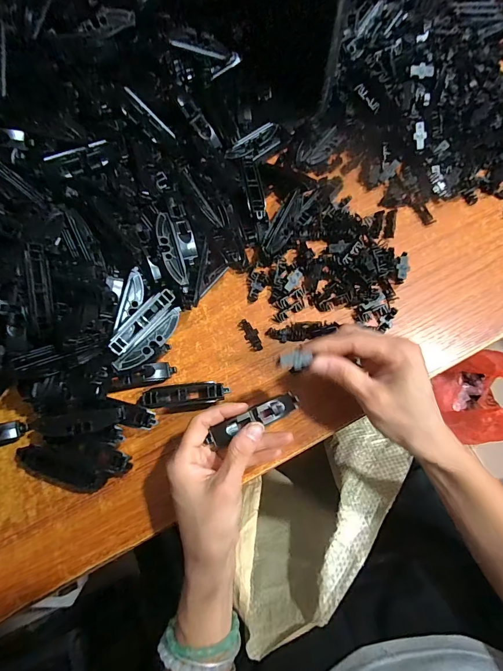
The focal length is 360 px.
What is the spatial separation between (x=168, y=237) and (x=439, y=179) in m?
0.305

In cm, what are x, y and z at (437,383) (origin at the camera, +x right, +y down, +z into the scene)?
(42.9, 11.1, 82.3)

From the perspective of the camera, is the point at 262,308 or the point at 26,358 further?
the point at 262,308

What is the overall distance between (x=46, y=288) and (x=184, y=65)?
290 millimetres

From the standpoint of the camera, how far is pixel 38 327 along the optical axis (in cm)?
30.2

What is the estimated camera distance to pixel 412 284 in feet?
1.232

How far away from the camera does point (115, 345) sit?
0.313m

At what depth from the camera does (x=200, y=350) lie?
36.0 cm

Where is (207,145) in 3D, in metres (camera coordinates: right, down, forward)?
(-0.047, -0.203, 0.381)

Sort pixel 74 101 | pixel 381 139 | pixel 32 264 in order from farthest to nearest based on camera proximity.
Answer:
pixel 381 139 > pixel 74 101 > pixel 32 264

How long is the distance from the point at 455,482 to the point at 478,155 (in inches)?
13.98

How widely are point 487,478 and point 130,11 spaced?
560 mm

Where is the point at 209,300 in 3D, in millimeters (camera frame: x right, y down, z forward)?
(-44, -37, 378)

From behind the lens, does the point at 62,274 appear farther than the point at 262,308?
No

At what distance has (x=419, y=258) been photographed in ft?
1.264

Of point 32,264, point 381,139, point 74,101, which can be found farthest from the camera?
point 381,139

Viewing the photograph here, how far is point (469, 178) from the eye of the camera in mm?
401

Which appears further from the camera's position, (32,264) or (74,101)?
(74,101)

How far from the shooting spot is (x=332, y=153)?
1.386 feet

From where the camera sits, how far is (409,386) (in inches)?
9.82

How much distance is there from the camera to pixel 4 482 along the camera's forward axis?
0.324 meters

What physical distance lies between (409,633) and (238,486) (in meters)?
0.232

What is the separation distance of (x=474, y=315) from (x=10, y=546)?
48.5cm
